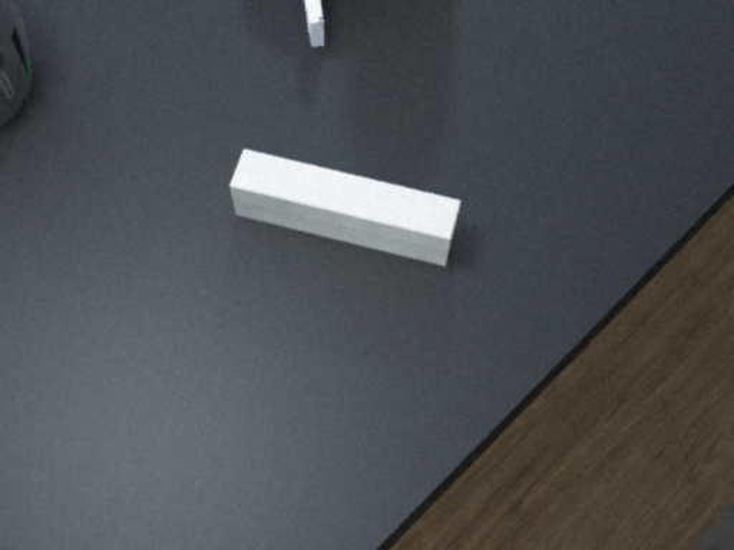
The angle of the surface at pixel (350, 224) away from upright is 0 degrees.
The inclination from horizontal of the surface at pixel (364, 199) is 0 degrees.
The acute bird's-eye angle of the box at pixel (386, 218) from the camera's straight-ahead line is 77 degrees.
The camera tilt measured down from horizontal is 64 degrees.
